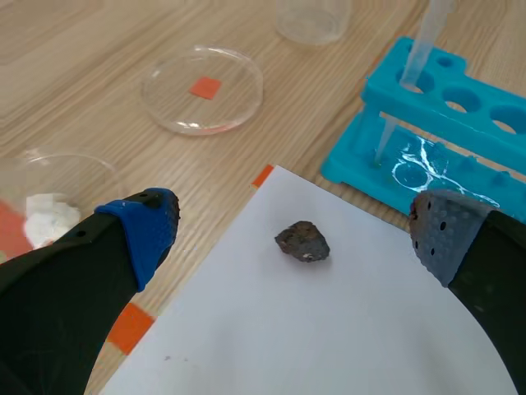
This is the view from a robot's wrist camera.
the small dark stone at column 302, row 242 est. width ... 2.1 cm
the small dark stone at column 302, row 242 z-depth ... 16.5 cm
